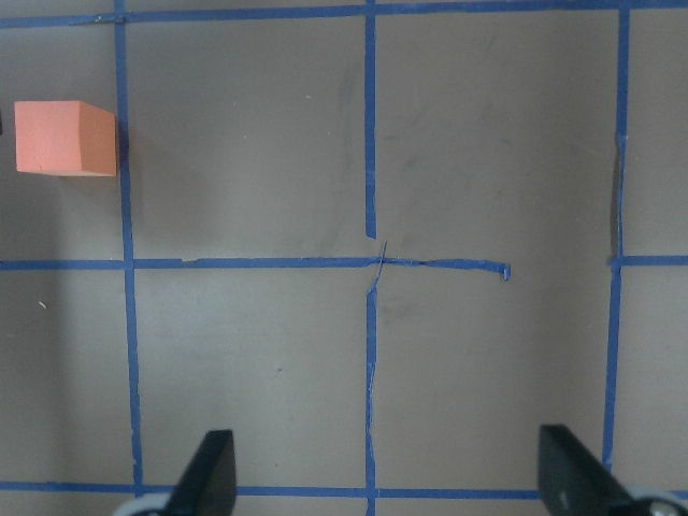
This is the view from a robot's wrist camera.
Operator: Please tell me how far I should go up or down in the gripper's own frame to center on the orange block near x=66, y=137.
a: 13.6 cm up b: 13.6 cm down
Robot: a: 13.6 cm up
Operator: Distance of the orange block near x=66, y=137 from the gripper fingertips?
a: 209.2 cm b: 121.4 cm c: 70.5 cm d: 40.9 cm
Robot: d: 40.9 cm
